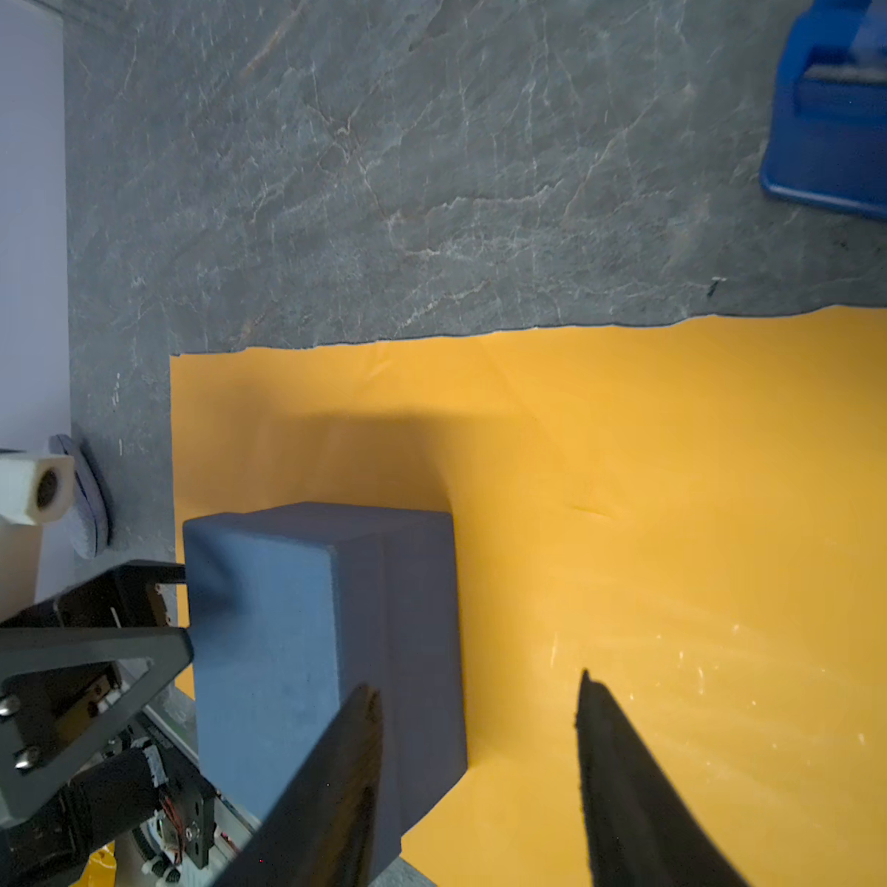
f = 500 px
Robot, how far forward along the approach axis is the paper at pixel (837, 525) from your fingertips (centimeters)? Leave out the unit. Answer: 6.6
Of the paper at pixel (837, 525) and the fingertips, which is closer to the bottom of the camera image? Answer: the fingertips
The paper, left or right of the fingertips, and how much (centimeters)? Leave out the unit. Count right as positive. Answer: +11.6
